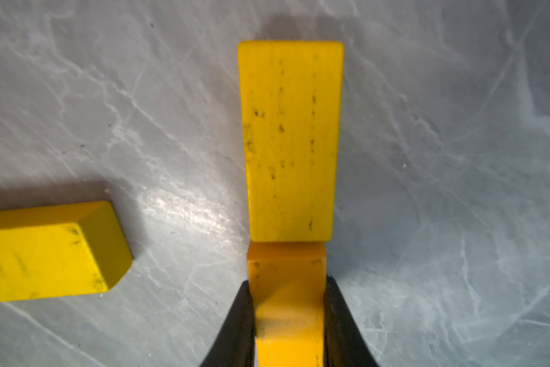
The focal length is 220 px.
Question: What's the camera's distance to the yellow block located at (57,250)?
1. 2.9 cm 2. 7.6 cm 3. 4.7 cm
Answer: 2. 7.6 cm

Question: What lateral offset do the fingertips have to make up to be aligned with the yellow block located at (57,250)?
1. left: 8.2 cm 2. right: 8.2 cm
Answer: 1. left: 8.2 cm

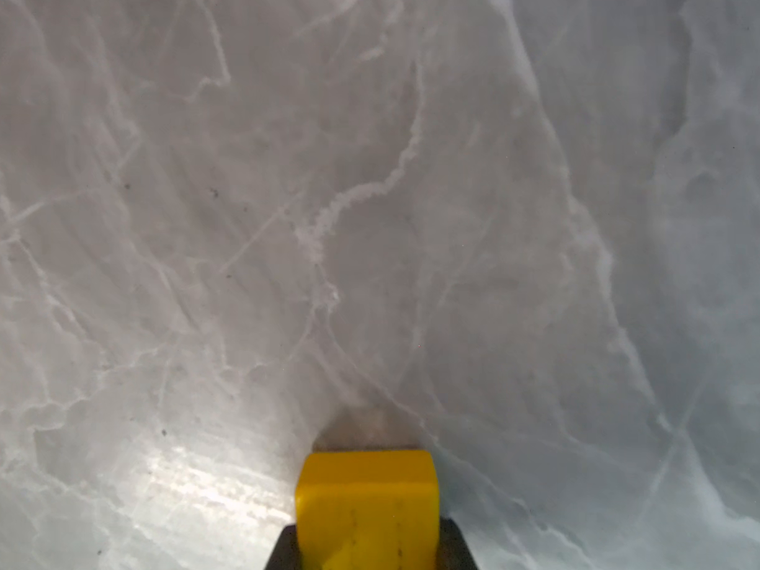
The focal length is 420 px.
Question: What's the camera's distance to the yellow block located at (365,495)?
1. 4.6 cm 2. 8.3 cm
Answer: 2. 8.3 cm

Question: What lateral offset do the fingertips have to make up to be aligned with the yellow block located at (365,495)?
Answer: Left: 0.3 cm

